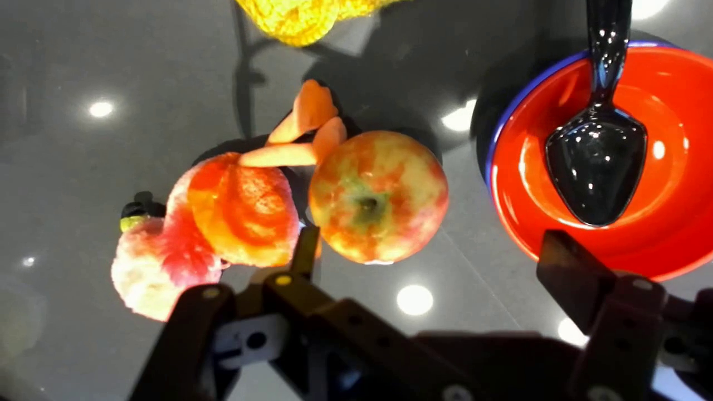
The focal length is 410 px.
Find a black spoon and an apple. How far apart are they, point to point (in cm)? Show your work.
Black spoon: at (595, 146), depth ~ 24.8 cm
Apple: at (380, 184), depth ~ 23.6 cm
Offset across the image ~ 13.3 cm
Depth offset = 24.8 - 23.6 = 1.2 cm
Total distance = sqrt(offset across the image**2 + depth offset**2) = sqrt(13.3**2 + 1.2**2) = 13.4 cm
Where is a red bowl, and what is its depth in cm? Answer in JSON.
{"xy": [654, 245], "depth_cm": 25.6}
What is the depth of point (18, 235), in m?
0.39
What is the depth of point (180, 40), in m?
0.29
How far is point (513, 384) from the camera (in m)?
0.08
